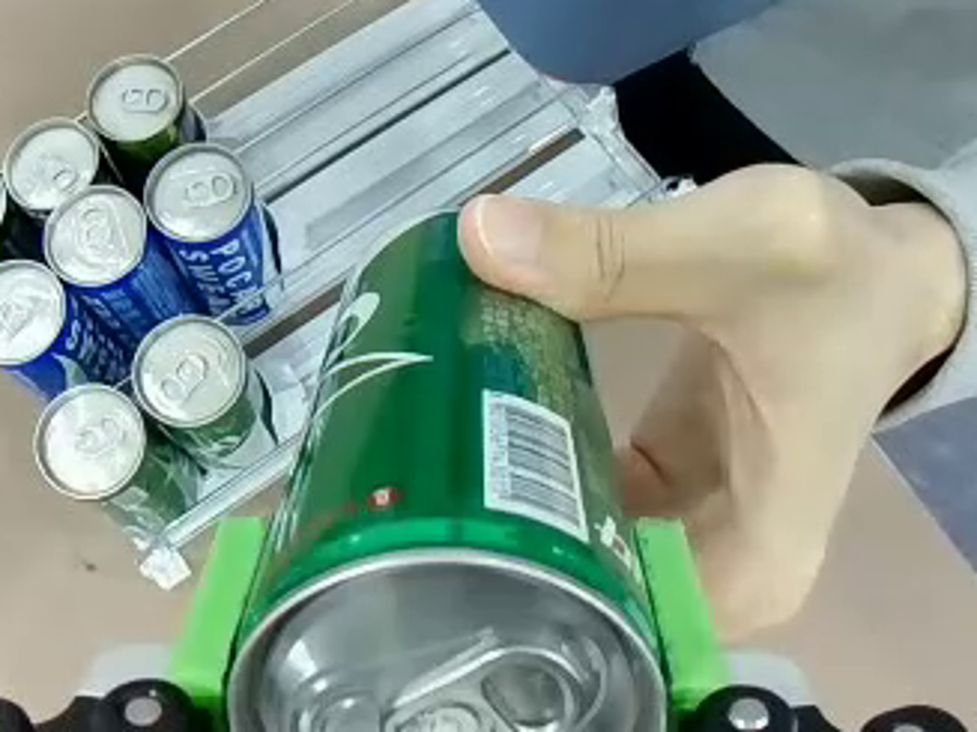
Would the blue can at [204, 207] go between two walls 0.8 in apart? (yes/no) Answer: No.
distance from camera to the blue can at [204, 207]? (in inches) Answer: The depth is 20 in.
